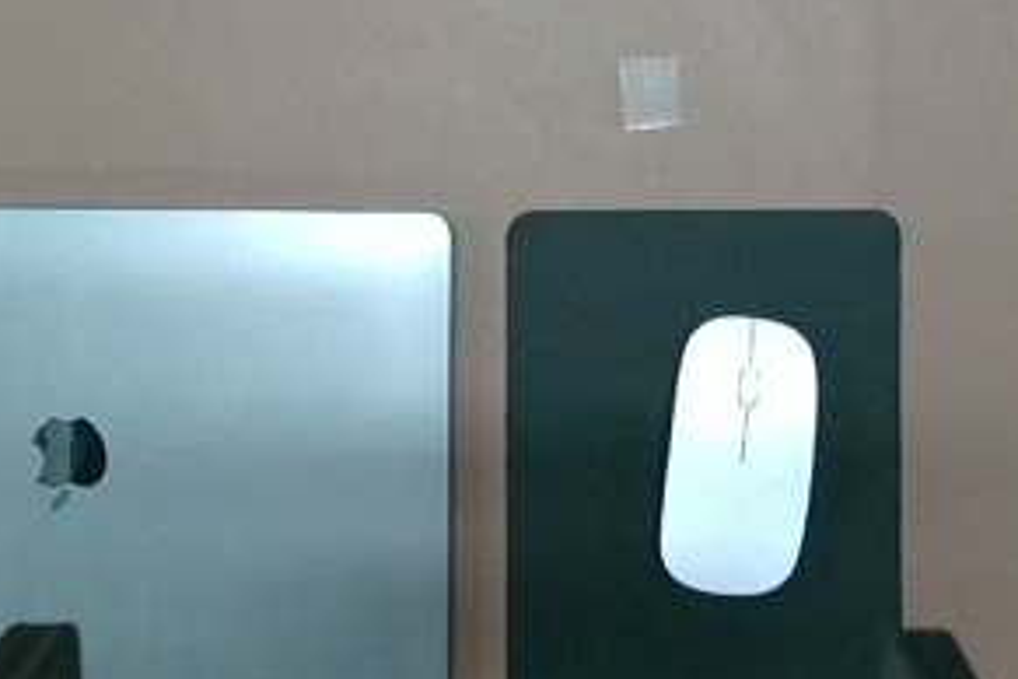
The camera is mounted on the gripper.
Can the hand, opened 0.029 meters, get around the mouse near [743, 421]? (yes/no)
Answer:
no
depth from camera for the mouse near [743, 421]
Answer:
558 millimeters
